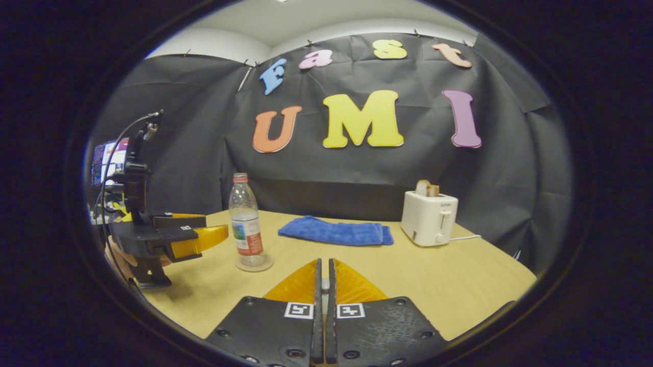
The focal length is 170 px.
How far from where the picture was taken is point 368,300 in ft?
0.248

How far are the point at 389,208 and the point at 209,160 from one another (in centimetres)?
103.8

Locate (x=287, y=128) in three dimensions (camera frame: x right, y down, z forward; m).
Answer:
(-0.190, -0.424, 0.814)

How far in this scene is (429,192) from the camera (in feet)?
1.517

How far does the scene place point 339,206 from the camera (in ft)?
2.525

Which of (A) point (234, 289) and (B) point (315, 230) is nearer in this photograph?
(A) point (234, 289)

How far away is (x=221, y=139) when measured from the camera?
2.869 ft

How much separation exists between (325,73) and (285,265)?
3.336 feet

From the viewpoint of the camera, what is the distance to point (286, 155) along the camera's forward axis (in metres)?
0.826

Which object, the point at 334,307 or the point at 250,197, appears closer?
the point at 334,307

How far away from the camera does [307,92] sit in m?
0.751

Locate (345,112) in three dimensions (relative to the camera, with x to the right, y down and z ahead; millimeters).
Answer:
(100, -449, 675)

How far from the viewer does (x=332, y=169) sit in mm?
741

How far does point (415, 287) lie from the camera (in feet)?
0.791

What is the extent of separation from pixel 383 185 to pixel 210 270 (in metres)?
0.676

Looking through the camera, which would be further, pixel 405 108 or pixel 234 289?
pixel 405 108

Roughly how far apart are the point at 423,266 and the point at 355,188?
47.0 cm
